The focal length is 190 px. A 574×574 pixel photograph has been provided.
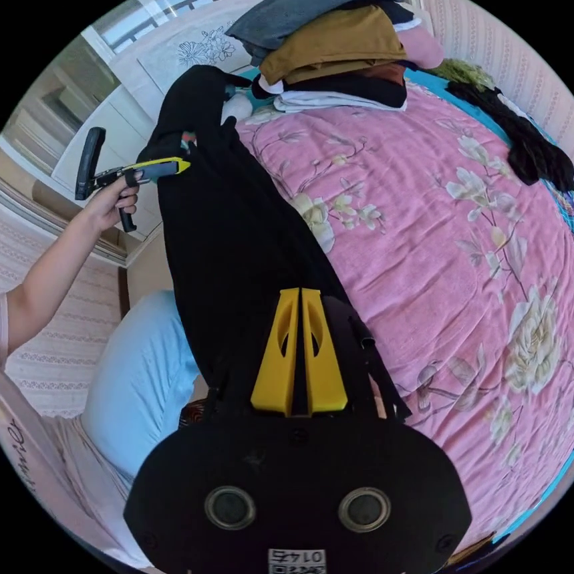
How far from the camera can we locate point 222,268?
235mm

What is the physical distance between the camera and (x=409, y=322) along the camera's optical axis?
7.31 inches

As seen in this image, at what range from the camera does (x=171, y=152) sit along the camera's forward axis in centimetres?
33.7

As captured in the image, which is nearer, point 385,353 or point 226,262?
point 385,353

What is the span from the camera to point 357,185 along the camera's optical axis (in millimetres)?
235

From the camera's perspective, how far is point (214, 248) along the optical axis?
0.801 feet

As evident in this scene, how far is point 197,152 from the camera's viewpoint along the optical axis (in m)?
0.313

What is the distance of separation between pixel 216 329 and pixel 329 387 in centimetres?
19.1

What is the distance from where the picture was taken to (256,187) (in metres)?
0.253

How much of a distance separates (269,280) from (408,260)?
0.175m

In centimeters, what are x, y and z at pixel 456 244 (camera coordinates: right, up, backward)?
(23.3, 6.0, -18.9)

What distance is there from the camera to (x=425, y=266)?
195 mm

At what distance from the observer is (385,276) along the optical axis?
0.204 metres

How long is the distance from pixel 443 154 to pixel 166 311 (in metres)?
0.608

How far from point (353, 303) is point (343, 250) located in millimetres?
66

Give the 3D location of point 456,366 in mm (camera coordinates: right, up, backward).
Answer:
(205, -97, -155)

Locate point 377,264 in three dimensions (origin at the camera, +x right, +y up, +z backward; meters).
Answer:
(0.109, 0.028, -0.209)

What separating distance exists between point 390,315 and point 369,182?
189 mm

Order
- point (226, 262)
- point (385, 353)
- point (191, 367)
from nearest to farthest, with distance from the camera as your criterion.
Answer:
point (385, 353), point (226, 262), point (191, 367)

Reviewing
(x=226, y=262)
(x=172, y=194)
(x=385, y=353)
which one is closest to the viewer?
(x=385, y=353)

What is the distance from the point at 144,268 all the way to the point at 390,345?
1.627 meters

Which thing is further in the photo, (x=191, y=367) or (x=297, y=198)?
(x=191, y=367)

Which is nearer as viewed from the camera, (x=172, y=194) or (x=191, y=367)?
(x=172, y=194)
